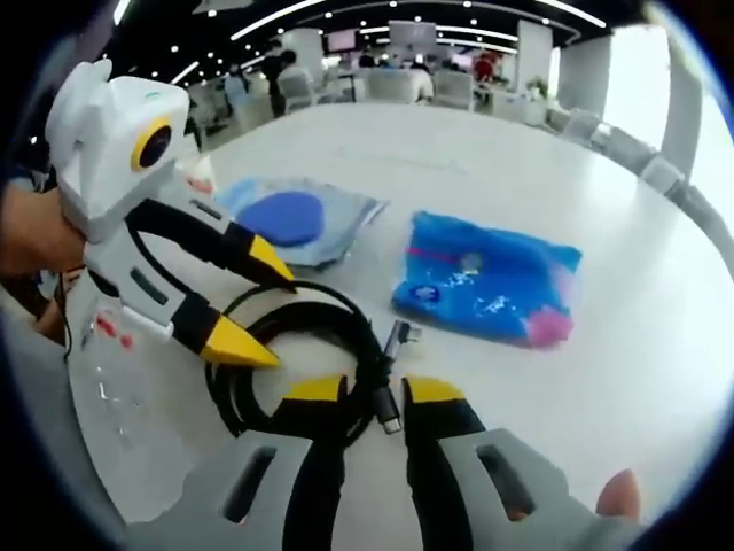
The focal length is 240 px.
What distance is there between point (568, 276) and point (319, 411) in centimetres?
17.7

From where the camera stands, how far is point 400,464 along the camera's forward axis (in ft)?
0.32

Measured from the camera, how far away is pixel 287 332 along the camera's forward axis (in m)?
0.16

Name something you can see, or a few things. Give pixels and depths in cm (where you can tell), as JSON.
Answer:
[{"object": "cable", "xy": [344, 328]}, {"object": "blue printed pouch", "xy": [489, 286], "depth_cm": 15.3}]

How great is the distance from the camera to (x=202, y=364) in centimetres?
13.8

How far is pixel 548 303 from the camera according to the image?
135 millimetres

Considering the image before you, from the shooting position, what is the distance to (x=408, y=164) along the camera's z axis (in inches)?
13.01

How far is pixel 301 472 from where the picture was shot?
45 millimetres

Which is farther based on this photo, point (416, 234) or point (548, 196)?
point (548, 196)

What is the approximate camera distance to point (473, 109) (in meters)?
2.17

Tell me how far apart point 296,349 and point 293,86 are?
10.004 ft

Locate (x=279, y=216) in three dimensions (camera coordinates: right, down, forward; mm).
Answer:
(-95, -56, 234)

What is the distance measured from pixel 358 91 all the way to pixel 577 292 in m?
3.67

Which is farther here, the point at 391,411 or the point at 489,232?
the point at 489,232

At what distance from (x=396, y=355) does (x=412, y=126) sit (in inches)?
21.32

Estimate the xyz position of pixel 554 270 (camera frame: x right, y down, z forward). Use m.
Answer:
(0.131, 0.000, 0.139)

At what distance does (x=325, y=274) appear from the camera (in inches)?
7.51

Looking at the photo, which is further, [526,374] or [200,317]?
[526,374]
